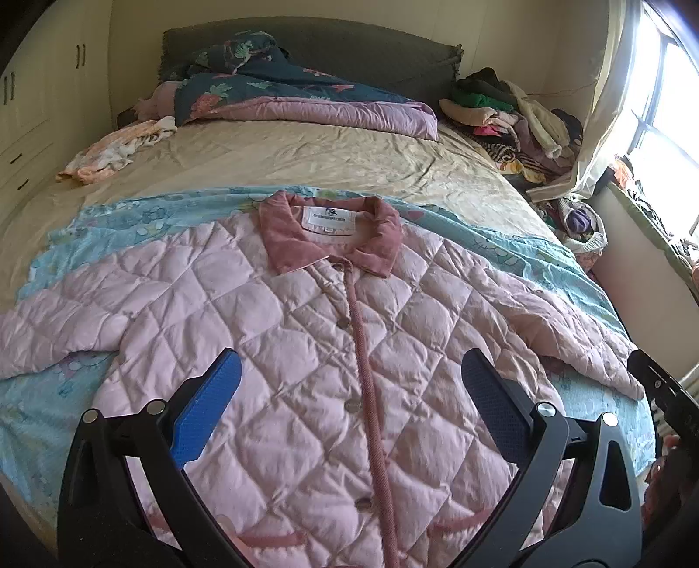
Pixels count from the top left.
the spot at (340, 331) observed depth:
30.0cm
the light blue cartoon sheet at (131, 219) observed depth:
38.5cm
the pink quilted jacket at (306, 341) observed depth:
28.2cm
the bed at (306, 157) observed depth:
69.4cm
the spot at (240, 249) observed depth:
35.8cm
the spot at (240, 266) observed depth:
33.8cm
